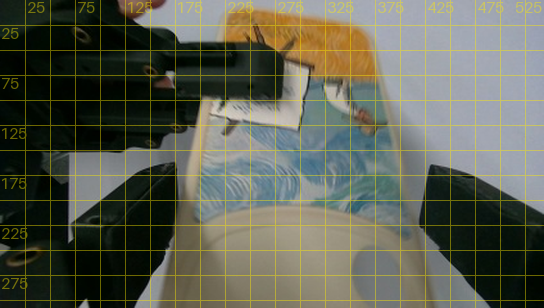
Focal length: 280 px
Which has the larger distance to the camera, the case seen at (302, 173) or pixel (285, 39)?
Pixel (285, 39)
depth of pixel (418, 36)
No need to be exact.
247 mm
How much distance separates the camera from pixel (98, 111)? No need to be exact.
126 mm
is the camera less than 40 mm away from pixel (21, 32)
No
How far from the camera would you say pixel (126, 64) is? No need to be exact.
97 mm
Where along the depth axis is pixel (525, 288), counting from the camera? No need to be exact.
58 mm
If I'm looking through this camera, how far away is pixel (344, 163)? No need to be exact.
89 mm
